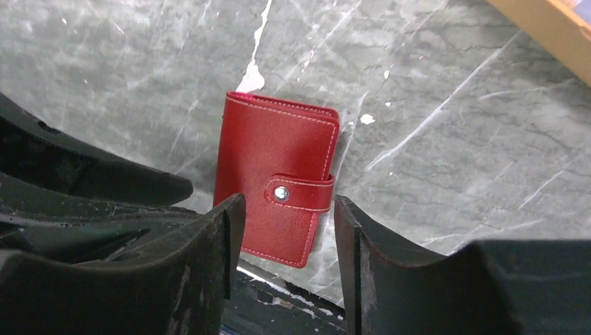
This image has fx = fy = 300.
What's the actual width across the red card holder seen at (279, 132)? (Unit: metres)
Maybe 0.079 metres.
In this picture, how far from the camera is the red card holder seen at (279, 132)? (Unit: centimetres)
I'd say 18.7 centimetres.
